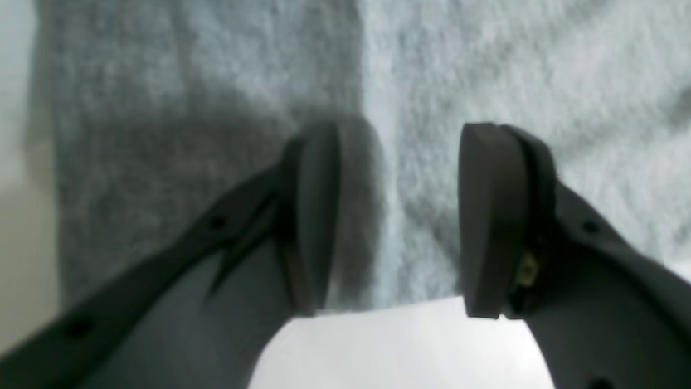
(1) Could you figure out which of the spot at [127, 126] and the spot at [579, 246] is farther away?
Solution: The spot at [127, 126] is farther.
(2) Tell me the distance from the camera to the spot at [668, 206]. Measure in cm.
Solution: Approximately 16.8 cm.
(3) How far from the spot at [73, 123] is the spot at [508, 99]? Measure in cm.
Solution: I get 12.6 cm.
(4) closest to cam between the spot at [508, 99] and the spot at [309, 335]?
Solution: The spot at [309, 335] is nearer.
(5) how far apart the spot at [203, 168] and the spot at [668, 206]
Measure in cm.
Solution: Approximately 17.4 cm.
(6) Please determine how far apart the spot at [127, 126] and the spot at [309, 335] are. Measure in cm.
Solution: About 6.8 cm apart.
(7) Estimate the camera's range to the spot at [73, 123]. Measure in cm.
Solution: Roughly 11.2 cm from the viewpoint.
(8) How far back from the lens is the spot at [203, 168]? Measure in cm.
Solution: Depth: 11.9 cm.
